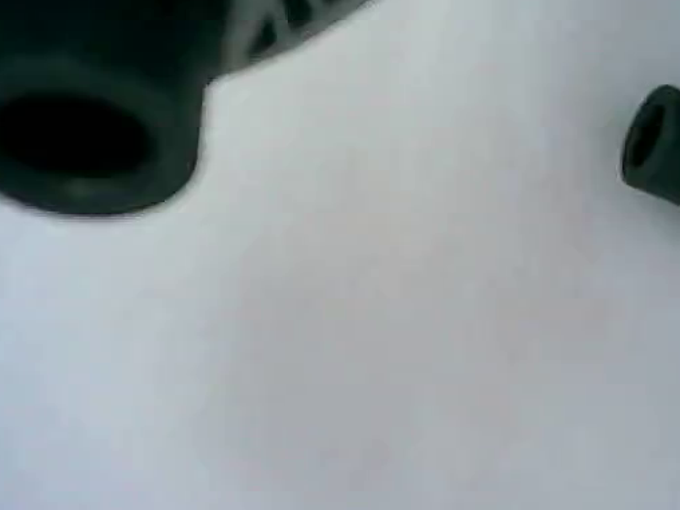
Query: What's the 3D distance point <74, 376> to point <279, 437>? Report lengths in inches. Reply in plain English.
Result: The vector from point <74, 376> to point <279, 437> has a length of 3.2 inches.
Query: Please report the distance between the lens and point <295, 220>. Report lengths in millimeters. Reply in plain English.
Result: Seen from the camera, point <295, 220> lies at a depth of 237 millimeters.
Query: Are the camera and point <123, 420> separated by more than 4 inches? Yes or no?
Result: yes
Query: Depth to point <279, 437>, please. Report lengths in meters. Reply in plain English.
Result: In this image, the depth of point <279, 437> is roughly 0.227 meters.
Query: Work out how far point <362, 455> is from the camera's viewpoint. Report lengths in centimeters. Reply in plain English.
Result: In camera coordinates, point <362, 455> has a depth of 22.4 centimeters.
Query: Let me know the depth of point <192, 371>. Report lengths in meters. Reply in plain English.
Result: Point <192, 371> lies at roughly 0.233 meters from the camera.
